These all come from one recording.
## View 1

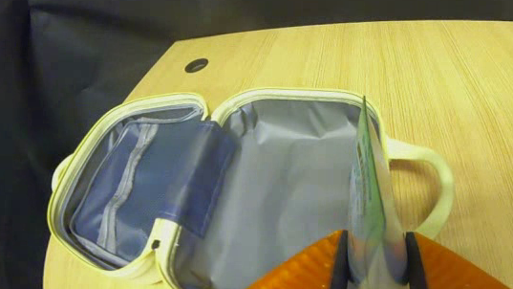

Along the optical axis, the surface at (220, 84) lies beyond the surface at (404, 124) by 19.8 cm.
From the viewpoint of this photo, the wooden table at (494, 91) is 37.7 cm away.
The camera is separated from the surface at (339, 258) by 12.0 cm.
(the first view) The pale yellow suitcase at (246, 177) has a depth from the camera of 40.6 cm.
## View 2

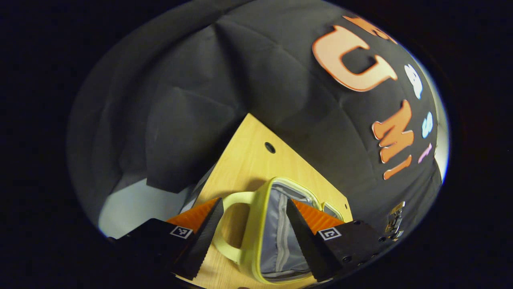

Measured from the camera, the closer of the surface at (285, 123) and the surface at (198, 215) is the surface at (198, 215).
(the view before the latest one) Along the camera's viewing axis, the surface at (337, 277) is 10.6 cm out.
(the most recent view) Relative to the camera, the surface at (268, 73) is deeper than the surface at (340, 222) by 35.1 cm.
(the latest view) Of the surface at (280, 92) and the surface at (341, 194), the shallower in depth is the surface at (280, 92).
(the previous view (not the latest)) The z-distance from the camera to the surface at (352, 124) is 39.9 cm.
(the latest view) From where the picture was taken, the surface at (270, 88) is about 46.9 cm away.
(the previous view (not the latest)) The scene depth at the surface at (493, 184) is 28.7 cm.
